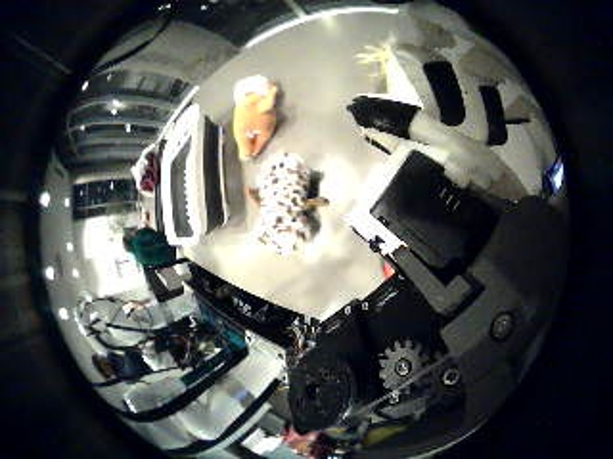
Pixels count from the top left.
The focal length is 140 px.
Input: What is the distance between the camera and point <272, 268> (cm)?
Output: The camera is 33.7 centimeters from point <272, 268>.
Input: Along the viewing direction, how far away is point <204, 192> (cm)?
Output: It's 28.5 centimeters away.
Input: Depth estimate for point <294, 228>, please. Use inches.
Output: Close to 8.9 inches.
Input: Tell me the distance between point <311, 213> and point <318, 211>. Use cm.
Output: Somewhere around 1.6 centimeters.
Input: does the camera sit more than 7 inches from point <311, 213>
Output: Yes
